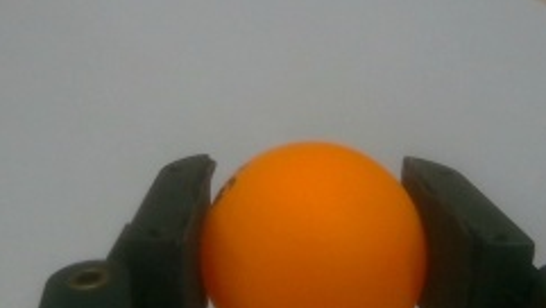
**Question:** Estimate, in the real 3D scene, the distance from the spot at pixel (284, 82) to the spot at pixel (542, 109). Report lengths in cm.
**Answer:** 12.1 cm

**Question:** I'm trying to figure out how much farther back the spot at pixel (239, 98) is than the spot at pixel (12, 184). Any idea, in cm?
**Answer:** 3.4 cm

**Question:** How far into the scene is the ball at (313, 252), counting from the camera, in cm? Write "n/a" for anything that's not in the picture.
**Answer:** 7.3 cm

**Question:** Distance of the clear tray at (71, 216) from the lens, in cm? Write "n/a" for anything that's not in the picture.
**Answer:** n/a

